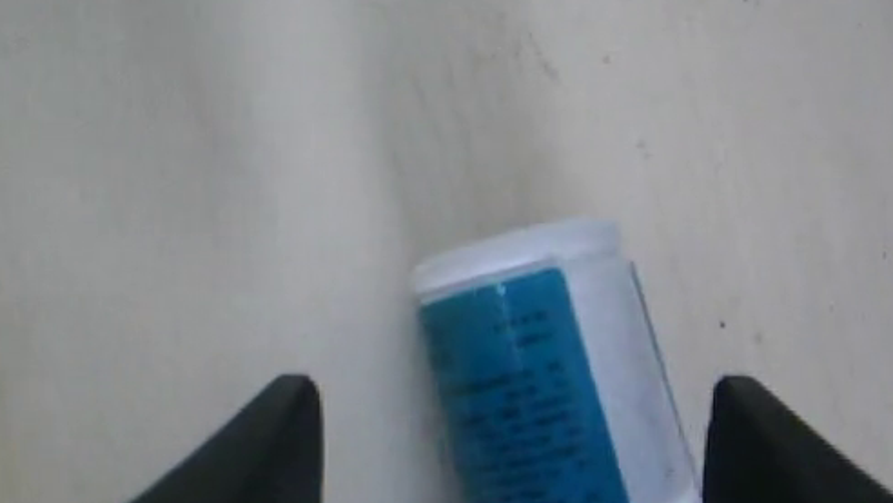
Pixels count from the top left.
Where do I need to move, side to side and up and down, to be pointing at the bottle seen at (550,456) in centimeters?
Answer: 0.4cm to the right, 0.7cm down
